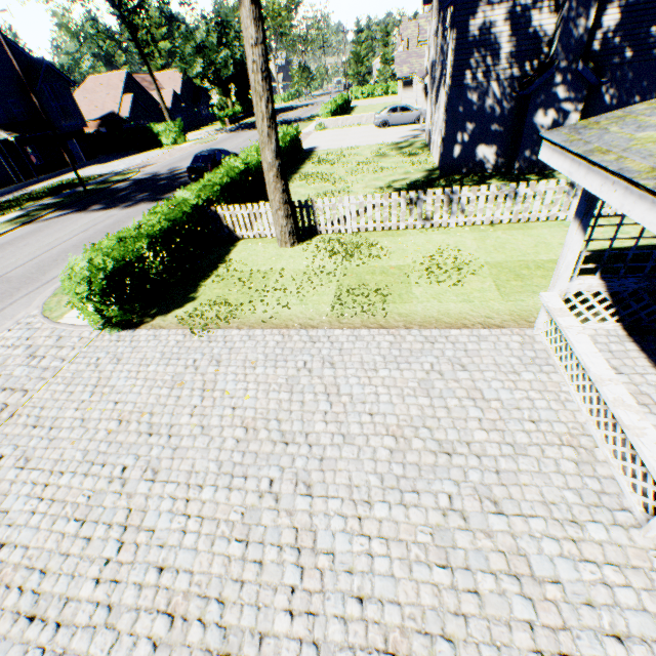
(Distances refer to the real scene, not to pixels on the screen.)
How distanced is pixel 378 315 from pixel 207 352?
13.2ft

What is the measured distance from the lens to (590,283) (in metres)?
5.92

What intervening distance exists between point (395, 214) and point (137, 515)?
1041 centimetres

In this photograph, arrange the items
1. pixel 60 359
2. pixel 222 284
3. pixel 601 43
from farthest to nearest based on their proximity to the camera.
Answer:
1. pixel 601 43
2. pixel 222 284
3. pixel 60 359

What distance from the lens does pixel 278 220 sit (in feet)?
35.7

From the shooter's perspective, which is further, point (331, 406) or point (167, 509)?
point (331, 406)

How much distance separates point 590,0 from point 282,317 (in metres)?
15.4

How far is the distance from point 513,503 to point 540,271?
20.9 ft

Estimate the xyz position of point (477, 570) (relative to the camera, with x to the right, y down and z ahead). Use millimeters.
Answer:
(1696, 2757, 3730)

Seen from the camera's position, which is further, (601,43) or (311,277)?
(601,43)

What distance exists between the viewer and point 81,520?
473 centimetres

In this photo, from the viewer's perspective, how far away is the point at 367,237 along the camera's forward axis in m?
11.3

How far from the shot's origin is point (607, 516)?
3.99 m

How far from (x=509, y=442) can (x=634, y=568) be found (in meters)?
1.72

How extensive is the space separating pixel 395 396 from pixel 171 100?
60.0m

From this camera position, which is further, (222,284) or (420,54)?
(420,54)

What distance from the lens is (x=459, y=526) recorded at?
4098 mm

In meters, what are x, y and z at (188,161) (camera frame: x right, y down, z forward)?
(-12.10, -14.40, 28.36)

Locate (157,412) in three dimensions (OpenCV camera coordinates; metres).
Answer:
(-3.22, 1.59, 6.18)

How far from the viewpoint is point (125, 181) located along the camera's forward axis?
80.8 ft

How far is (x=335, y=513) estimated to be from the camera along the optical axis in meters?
4.39

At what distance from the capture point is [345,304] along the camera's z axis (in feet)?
27.0

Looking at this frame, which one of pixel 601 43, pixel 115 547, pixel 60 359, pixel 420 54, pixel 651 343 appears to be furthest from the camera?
pixel 420 54
